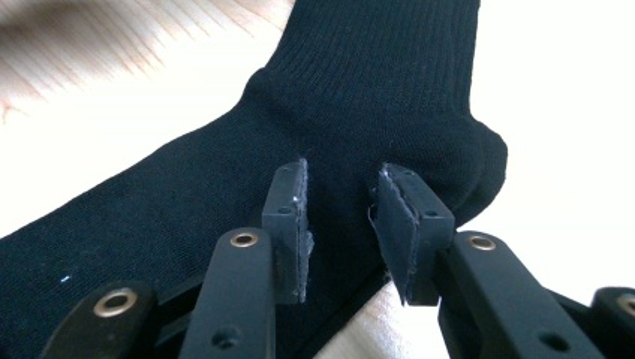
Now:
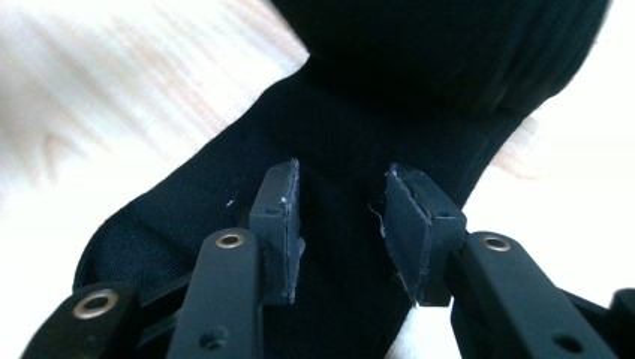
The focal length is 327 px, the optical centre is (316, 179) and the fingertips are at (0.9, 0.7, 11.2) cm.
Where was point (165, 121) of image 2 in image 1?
[108, 78]
